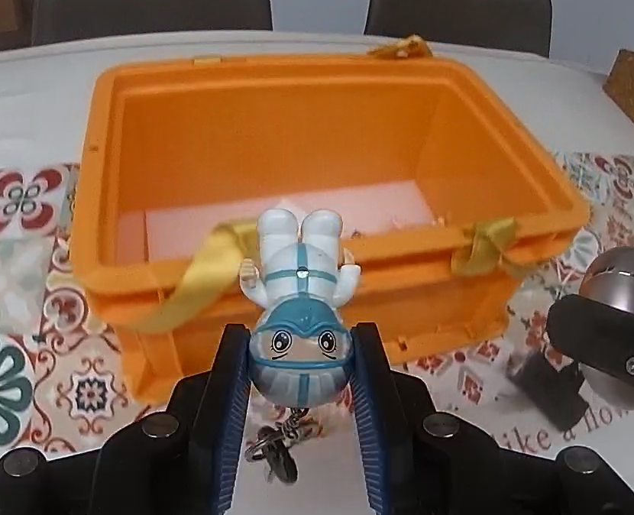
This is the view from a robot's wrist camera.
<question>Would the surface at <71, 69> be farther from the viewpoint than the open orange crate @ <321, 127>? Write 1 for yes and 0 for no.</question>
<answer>1</answer>
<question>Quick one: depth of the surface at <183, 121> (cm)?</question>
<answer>32.7</answer>
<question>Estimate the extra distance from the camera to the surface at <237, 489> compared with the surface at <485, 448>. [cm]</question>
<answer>20.0</answer>
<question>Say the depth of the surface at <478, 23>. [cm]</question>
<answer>73.8</answer>
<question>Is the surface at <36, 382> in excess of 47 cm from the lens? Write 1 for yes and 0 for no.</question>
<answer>0</answer>
